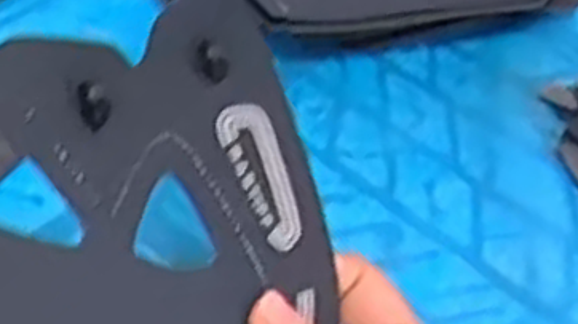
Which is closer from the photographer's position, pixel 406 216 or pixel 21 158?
pixel 21 158

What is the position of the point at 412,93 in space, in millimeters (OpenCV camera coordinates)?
(62, -35, 566)

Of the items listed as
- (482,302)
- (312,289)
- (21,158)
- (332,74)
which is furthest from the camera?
(332,74)

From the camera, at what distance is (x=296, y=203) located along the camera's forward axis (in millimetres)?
342

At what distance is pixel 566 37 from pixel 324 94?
14.5cm

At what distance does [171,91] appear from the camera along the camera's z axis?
31.8 cm

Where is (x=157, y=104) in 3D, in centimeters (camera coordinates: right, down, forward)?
(-3.7, -1.6, 31.6)

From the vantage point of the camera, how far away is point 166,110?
31.7cm

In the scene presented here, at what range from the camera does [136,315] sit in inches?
12.08

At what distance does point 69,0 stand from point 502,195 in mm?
256

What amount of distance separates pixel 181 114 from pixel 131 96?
0.056 feet

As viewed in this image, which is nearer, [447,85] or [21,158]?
[21,158]

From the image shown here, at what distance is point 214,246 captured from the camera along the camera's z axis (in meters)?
0.33

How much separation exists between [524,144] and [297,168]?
226 millimetres

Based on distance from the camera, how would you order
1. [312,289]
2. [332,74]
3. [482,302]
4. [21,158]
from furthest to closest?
1. [332,74]
2. [482,302]
3. [312,289]
4. [21,158]

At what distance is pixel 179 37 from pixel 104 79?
0.03 m

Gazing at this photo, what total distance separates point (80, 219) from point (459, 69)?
0.33 meters

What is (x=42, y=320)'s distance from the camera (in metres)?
0.29

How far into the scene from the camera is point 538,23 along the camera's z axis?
604 mm

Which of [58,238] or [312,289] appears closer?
[58,238]

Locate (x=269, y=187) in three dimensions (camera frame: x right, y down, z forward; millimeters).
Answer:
(-6, 8, 337)

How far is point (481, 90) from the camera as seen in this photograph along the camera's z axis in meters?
0.57

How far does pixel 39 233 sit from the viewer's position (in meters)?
0.29
